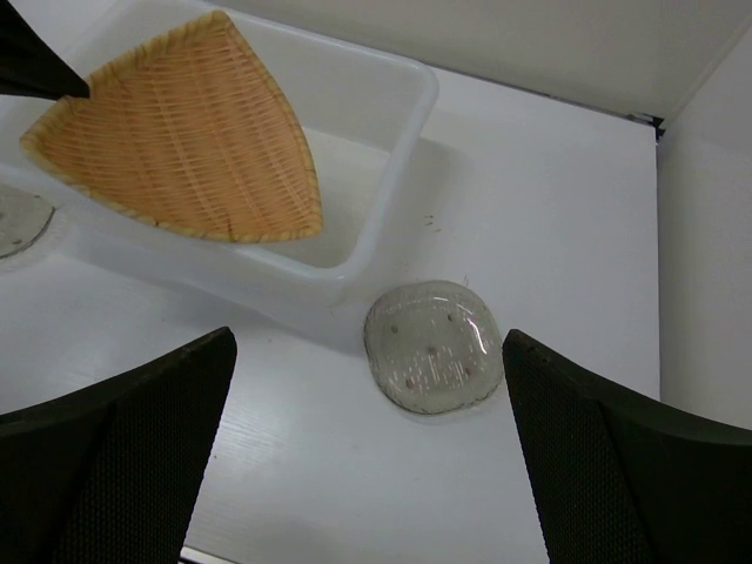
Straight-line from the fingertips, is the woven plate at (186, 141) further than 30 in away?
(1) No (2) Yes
1
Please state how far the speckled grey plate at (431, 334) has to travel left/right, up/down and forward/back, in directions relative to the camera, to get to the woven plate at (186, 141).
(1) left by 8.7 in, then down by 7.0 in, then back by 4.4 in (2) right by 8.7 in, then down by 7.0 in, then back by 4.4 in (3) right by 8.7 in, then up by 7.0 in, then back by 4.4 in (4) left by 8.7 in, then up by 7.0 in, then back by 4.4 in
4
